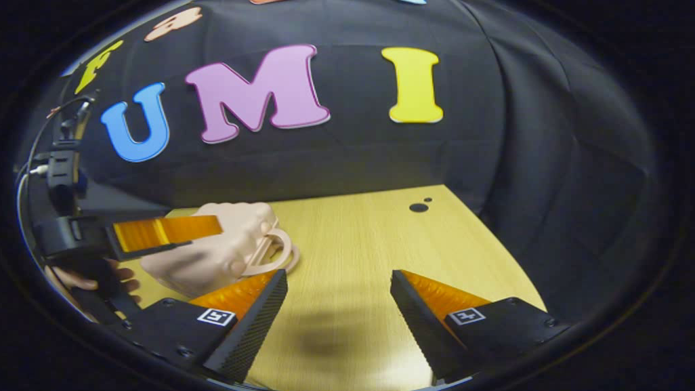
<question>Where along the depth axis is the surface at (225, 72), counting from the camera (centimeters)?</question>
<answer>The depth is 33.9 cm.</answer>
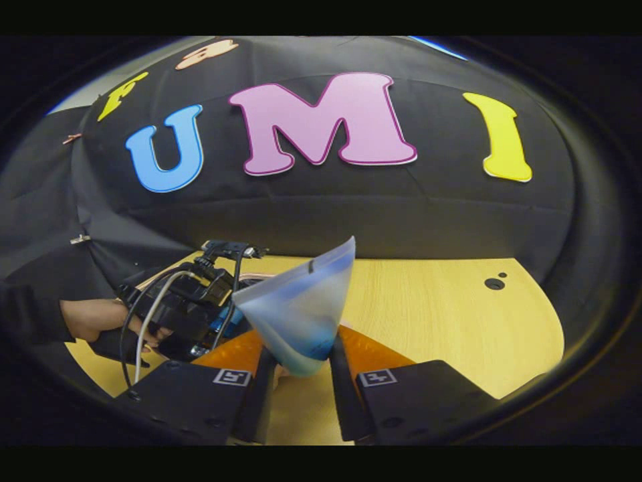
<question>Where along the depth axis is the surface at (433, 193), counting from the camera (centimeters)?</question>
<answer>The depth is 37.1 cm.</answer>
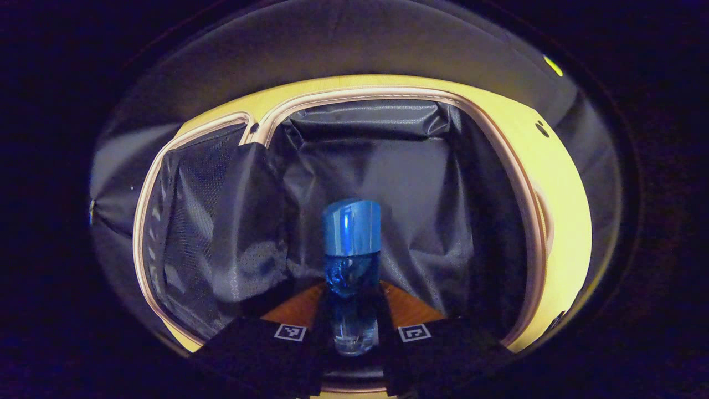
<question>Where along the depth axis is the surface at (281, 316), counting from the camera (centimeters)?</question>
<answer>The depth is 7.6 cm.</answer>
